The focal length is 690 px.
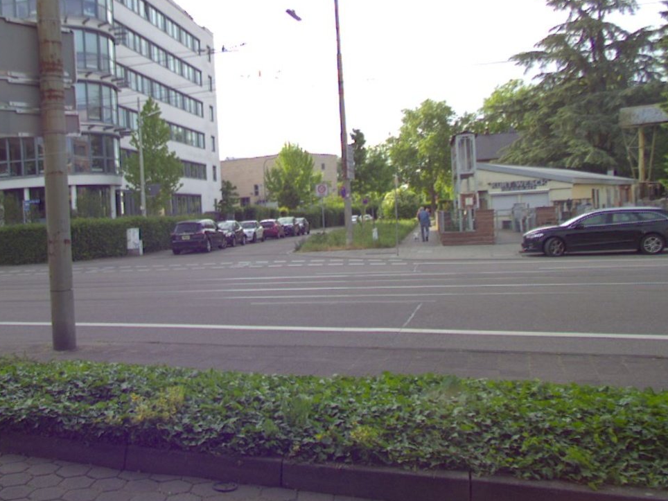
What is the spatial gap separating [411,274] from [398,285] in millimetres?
2946

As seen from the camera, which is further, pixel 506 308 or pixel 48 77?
pixel 506 308

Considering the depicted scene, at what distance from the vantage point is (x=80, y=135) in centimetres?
939

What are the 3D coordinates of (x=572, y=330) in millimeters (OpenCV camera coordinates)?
(3186, 1065, 10378)

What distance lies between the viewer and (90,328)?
38.6 feet

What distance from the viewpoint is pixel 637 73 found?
258 ft

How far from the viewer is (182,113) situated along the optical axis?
206ft

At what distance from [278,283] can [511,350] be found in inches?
413

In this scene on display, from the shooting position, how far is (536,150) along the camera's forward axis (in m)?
77.0

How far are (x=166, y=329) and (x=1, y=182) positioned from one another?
32785 mm

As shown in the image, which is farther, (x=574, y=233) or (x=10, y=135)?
(x=574, y=233)

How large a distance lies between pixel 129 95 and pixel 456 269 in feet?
122

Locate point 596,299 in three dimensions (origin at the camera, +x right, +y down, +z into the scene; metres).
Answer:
(4.41, 0.80, 13.06)

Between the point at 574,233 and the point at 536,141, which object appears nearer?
the point at 574,233

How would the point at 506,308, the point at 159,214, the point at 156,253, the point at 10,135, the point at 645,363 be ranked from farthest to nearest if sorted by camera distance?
the point at 159,214, the point at 156,253, the point at 506,308, the point at 10,135, the point at 645,363

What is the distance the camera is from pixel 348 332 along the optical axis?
10.7 meters

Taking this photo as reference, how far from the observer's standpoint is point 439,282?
658 inches

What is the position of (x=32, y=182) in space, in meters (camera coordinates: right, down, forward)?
(-17.76, -3.87, 38.38)

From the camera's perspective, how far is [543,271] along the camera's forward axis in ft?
60.4

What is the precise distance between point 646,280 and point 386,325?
701cm

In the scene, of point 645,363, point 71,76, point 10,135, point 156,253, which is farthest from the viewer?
point 156,253

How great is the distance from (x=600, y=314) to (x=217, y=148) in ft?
214

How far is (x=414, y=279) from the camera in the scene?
1773 cm
